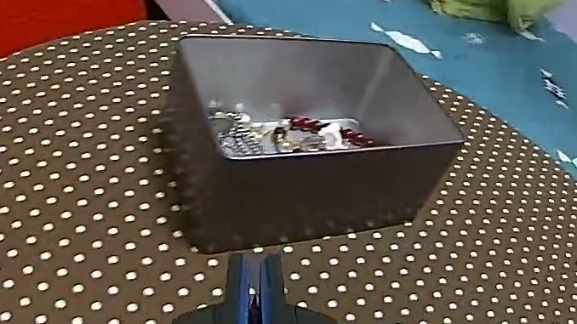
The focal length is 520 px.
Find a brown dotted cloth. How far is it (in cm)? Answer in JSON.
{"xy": [3, 249], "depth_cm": 22.6}
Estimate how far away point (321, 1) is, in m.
1.167
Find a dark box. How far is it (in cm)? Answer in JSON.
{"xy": [263, 199], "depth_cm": 24.0}
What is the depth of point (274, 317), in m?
0.096
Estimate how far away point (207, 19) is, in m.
1.112
